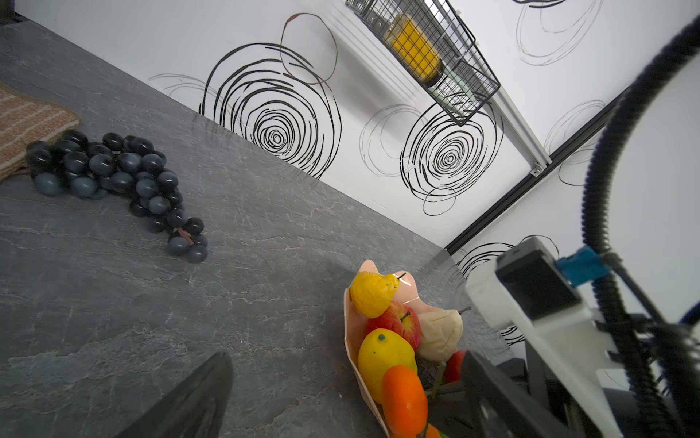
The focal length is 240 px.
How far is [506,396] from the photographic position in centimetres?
6.9

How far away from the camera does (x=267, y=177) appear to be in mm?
482

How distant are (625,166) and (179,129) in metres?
1.088

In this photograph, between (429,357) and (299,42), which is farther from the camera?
(299,42)

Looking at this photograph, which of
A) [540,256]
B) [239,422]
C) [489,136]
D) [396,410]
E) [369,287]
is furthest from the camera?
[489,136]

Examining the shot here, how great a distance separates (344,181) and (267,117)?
0.840 feet

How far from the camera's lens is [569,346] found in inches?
4.99

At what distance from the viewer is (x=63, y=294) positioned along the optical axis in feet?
0.616

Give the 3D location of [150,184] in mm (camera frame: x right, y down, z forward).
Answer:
(-196, -36, 242)

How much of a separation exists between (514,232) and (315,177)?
69.9cm

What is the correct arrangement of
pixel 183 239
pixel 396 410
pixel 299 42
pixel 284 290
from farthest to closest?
1. pixel 299 42
2. pixel 284 290
3. pixel 183 239
4. pixel 396 410

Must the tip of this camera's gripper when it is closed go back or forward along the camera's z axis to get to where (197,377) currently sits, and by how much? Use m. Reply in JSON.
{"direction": "back", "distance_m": 0.018}

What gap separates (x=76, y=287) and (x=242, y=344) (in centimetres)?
13.9

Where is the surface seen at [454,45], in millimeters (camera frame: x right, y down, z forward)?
(225, -350, 515)

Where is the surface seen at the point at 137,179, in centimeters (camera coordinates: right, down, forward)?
(-21.3, -4.1, 24.7)

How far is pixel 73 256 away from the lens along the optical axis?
0.678 ft

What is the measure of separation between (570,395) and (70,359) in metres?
0.320

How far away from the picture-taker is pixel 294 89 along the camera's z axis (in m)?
0.548

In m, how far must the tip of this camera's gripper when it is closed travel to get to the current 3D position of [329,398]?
0.214

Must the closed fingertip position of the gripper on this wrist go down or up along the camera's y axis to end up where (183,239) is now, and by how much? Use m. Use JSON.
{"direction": "up", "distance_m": 0.034}

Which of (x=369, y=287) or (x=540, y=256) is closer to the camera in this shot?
(x=540, y=256)

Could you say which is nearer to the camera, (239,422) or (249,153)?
(239,422)

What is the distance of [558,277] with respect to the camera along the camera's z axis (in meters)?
0.120

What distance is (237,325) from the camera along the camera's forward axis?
25.5cm

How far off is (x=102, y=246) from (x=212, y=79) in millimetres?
405

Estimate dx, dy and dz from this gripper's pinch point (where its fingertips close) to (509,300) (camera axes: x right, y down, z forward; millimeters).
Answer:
(87, -12, 37)

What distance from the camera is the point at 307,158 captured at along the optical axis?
0.645 metres
